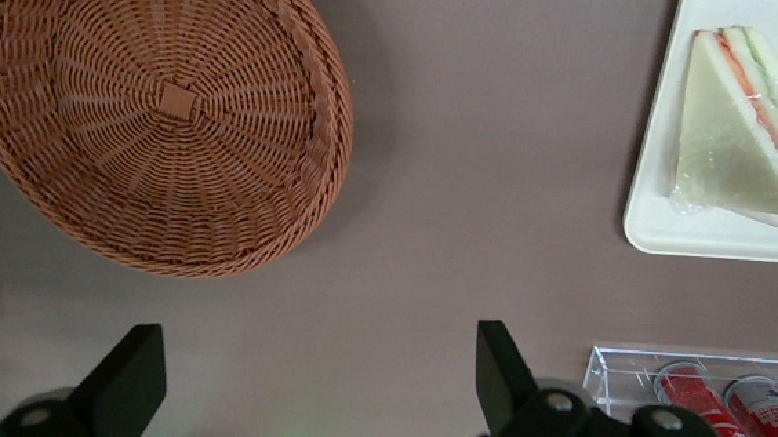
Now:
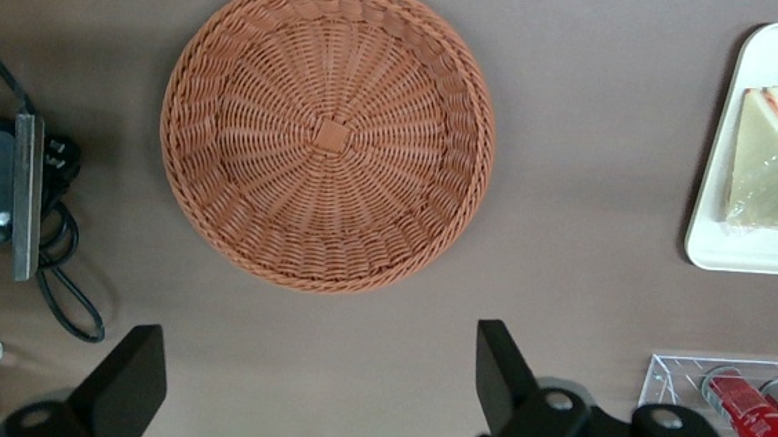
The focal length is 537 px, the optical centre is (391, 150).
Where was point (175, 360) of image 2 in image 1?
[68, 339]
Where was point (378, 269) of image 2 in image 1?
[242, 252]
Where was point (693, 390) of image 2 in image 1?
[639, 388]
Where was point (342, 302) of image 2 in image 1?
[230, 283]
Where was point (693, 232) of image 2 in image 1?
[632, 208]
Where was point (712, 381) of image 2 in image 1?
[664, 378]
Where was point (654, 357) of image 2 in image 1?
[595, 350]
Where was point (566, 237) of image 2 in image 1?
[477, 215]
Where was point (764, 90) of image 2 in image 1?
[719, 31]
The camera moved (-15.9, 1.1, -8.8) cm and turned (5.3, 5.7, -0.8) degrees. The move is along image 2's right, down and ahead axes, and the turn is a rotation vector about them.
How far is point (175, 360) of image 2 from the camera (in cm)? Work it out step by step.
In image 1: (68, 339)
Lens distortion: small
With the camera's turn undone = (68, 339) rotated by (-5.3, -5.7, 0.8) degrees = (-28, 407)
Disparity in x = -28 − 175 = -203 px
Pixels from centre = -28 − 391 = -419 px
Depth = (focal length × move right − pixels from centre × move ahead) ÷ disparity = (537 × (-15.9) − (-419) × (-8.8)) ÷ (-203) = (-8538.3 − 3687.2) ÷ (-203) = -12225.5 ÷ (-203) = 60.2 cm
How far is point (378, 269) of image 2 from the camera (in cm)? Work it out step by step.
In image 1: (242, 252)
Lens distortion: small
With the camera's turn undone = (242, 252) rotated by (-5.3, -5.7, 0.8) degrees = (177, 306)
Disparity in x = 177 − 378 = -201 px
Pixels from centre = 177 − 391 = -214 px
Depth = (focal length × move right − pixels from centre × move ahead) ÷ disparity = (537 × (-15.9) − (-214) × (-8.8)) ÷ (-201) = (-8538.3 − 1883.2) ÷ (-201) = -10421.5 ÷ (-201) = 51.8 cm
